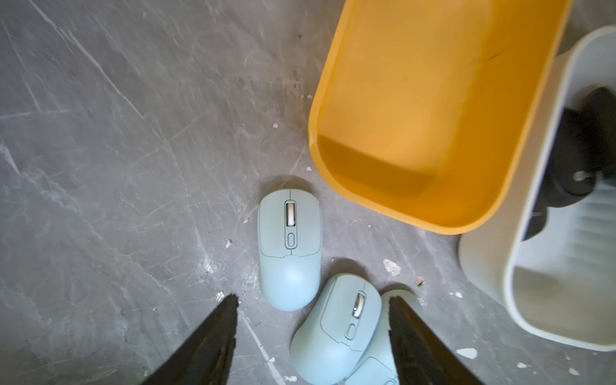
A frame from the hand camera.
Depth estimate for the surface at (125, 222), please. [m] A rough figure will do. 0.19 m.
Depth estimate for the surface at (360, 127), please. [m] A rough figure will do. 0.21 m.
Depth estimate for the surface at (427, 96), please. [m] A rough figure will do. 0.22 m.
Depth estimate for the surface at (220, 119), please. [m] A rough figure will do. 0.20 m.
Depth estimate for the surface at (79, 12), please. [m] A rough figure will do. 0.18 m.
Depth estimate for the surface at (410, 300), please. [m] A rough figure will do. 0.22 m.
